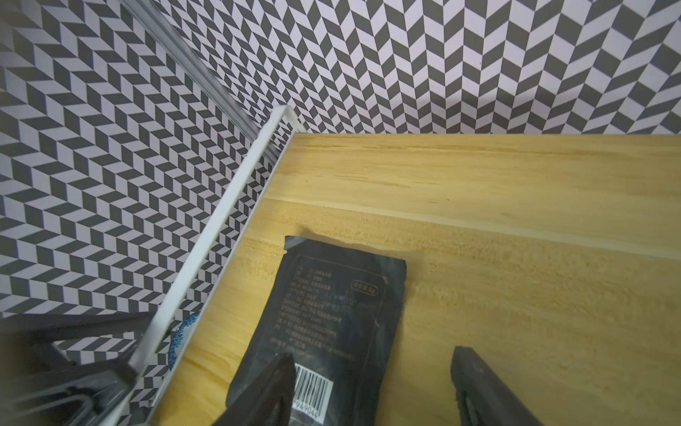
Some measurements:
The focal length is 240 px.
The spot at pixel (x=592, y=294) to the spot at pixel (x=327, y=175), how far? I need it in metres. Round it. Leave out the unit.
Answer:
0.15
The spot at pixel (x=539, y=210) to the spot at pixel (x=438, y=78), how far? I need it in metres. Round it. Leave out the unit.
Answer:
0.29
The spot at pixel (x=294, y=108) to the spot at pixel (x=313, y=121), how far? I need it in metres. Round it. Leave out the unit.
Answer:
0.05
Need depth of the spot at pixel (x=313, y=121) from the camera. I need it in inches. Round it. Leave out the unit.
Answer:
20
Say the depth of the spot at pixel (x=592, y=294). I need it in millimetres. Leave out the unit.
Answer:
94
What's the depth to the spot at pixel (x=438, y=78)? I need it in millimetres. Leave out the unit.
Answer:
335
